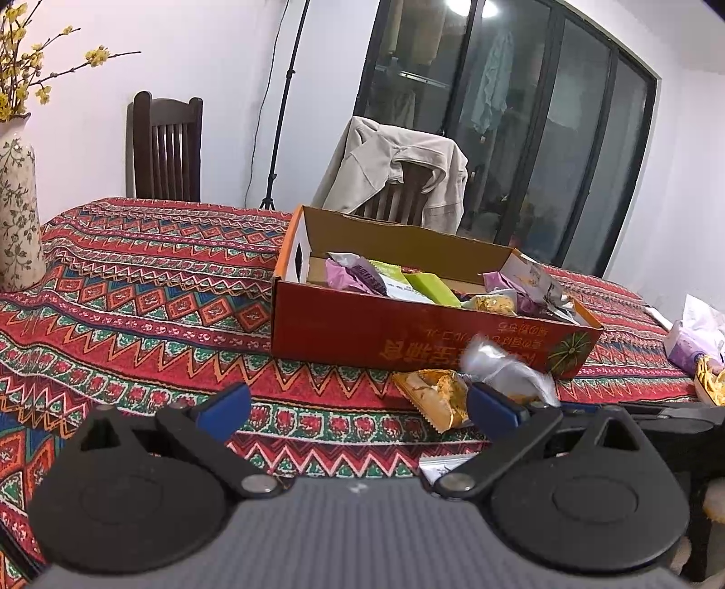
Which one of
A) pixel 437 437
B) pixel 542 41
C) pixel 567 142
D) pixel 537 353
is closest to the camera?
pixel 437 437

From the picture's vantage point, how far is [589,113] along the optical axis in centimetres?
176.3

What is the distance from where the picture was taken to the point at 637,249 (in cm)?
210.0

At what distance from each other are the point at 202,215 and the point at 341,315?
1.366 ft

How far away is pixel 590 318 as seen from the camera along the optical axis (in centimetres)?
31.0

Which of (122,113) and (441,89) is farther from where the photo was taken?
(441,89)

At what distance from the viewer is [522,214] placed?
2.171 m

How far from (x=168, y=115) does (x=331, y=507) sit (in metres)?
0.968

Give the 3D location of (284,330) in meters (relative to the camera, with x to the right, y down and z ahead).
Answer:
(-0.057, 0.022, 0.253)

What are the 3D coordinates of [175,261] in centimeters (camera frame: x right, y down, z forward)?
(-22.6, -5.0, 37.2)

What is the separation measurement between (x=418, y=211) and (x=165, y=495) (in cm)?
134.3

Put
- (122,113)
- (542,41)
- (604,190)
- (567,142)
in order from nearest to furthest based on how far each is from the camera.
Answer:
(122,113) → (542,41) → (567,142) → (604,190)

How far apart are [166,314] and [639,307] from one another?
3.258 feet

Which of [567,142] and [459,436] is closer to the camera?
[459,436]

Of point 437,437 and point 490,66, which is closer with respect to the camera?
point 437,437

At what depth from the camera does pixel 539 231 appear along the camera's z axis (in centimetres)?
223.7

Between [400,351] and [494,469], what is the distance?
0.691 feet

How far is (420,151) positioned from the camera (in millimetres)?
1181

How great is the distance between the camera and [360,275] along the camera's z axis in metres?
0.333

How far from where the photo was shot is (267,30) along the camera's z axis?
119.3 centimetres

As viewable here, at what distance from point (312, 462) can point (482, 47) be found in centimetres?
237.4

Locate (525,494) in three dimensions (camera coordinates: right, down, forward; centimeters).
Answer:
(3.1, 3.6, 5.1)

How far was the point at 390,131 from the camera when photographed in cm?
116.4
